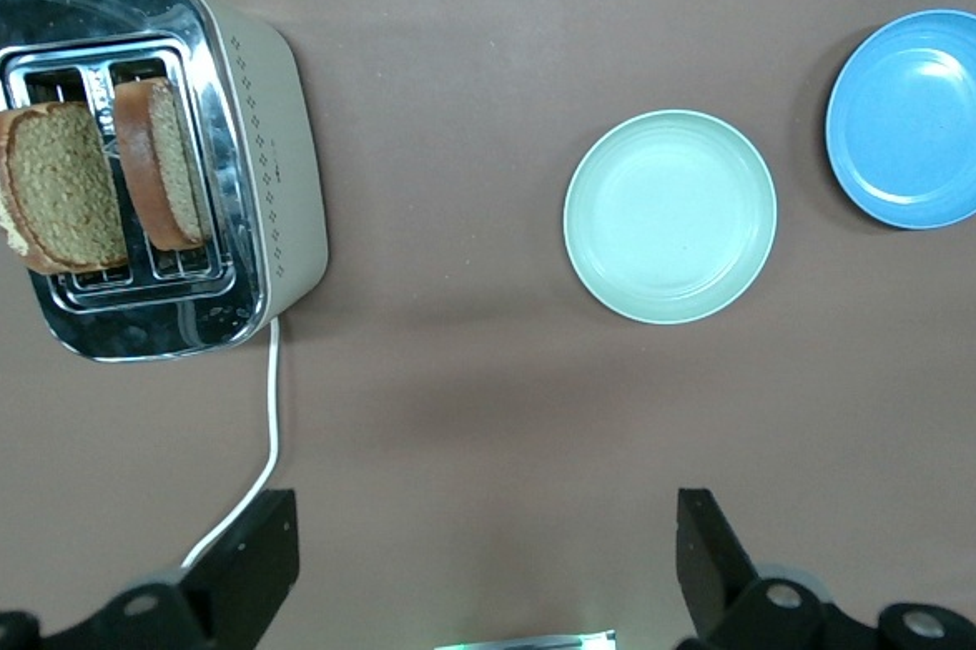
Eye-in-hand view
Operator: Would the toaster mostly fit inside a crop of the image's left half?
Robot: yes
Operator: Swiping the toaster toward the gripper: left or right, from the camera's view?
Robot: right
